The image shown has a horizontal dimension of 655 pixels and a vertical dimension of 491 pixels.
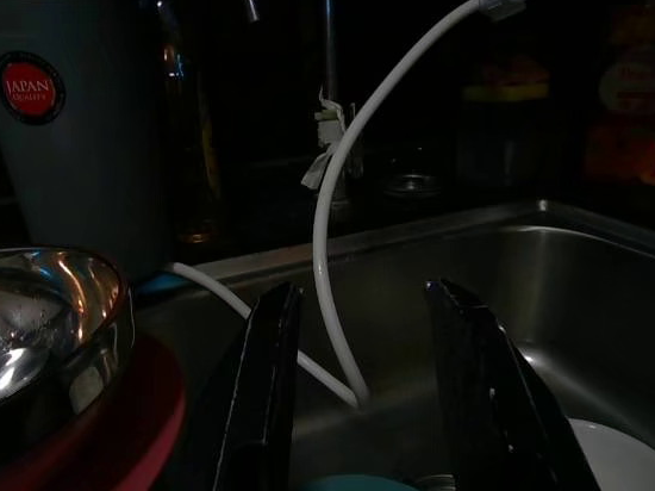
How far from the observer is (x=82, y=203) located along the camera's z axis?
0.357 meters

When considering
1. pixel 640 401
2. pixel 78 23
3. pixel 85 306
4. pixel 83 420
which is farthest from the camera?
pixel 640 401

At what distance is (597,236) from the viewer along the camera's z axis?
0.519 m

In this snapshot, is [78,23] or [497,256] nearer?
[78,23]

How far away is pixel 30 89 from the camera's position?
0.321m

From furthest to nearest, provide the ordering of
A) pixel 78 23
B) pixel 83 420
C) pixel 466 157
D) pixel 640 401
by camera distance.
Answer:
pixel 466 157
pixel 640 401
pixel 78 23
pixel 83 420

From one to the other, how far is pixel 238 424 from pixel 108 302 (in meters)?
0.182

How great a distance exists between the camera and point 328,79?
1.586 ft

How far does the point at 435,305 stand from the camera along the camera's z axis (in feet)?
0.339

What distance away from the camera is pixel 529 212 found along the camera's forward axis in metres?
0.584

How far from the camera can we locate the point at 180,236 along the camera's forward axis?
45.9cm

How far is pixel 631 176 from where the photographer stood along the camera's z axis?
1.837 feet

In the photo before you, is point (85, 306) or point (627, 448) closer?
point (85, 306)

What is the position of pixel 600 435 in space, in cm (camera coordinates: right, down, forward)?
(25.7, 17.9, 45.1)

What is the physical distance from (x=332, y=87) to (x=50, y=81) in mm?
258

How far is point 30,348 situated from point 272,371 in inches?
8.63

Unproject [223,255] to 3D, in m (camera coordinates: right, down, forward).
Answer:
(-0.099, 0.009, 0.461)

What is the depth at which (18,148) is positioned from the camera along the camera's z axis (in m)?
0.339

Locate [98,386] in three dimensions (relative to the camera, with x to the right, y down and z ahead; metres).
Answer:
(-0.086, 0.053, 0.181)

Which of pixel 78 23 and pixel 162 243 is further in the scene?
pixel 162 243

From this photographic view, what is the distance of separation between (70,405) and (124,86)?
0.844 feet

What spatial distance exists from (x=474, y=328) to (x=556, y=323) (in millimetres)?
541

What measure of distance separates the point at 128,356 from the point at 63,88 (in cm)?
21.6
